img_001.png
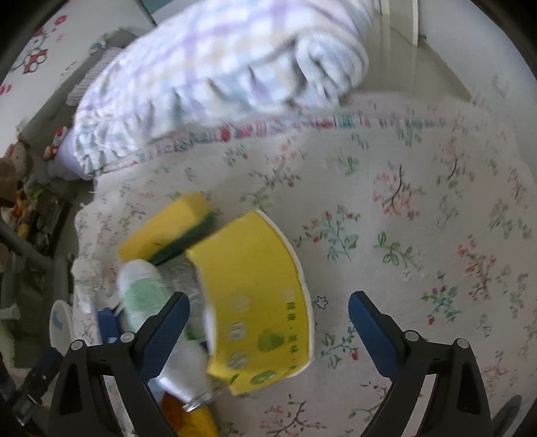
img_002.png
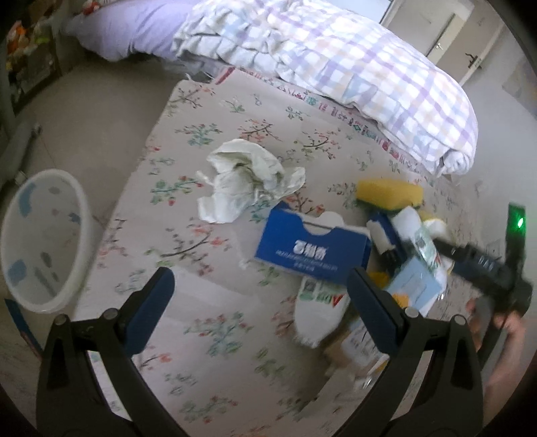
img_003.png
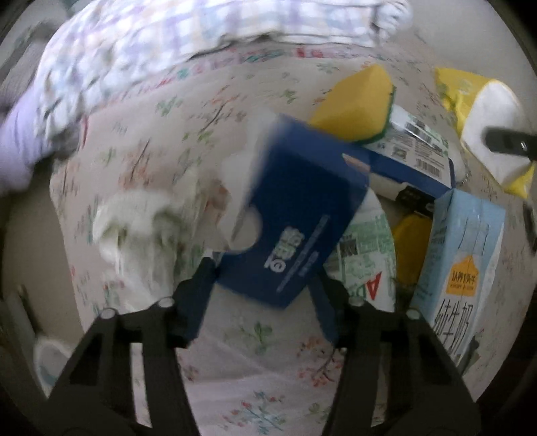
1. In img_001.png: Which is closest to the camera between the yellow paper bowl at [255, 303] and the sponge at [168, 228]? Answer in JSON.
{"result": "yellow paper bowl"}
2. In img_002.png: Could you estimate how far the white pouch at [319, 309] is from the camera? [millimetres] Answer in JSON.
{"result_mm": 154}
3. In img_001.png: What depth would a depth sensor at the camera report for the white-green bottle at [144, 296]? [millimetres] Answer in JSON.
{"result_mm": 115}
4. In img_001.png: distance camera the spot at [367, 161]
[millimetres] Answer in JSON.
{"result_mm": 173}
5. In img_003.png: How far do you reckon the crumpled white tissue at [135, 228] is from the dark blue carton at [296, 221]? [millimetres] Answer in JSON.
{"result_mm": 90}
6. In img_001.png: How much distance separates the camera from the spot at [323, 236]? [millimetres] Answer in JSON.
{"result_mm": 160}
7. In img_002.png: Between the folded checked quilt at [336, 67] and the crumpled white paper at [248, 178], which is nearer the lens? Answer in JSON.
{"result": "crumpled white paper"}
